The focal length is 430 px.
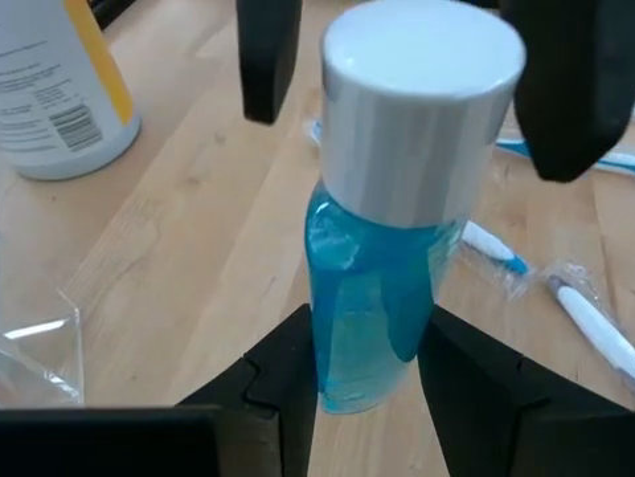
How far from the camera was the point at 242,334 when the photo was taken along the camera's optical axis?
9.70 inches

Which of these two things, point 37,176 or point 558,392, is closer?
point 558,392

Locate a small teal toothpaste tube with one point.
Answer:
(376,292)

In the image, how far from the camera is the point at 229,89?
0.393m

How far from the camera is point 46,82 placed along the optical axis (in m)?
0.276

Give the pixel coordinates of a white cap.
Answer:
(422,66)

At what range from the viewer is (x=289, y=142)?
1.129 ft

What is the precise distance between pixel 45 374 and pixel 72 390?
0.79 inches

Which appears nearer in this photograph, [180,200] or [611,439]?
[611,439]

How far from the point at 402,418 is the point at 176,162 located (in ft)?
0.812

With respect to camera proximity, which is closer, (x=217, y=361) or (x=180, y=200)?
(x=217, y=361)

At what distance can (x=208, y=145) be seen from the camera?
348mm

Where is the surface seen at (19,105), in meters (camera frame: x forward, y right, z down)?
(0.278, -0.192, -0.085)

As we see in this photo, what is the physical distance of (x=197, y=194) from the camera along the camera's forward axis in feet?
1.035

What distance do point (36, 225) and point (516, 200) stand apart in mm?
338

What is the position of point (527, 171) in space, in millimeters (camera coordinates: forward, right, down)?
(311, 154, -49)

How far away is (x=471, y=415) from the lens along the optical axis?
73 mm

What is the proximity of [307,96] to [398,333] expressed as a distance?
0.332 meters

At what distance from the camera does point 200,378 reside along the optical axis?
0.232 m
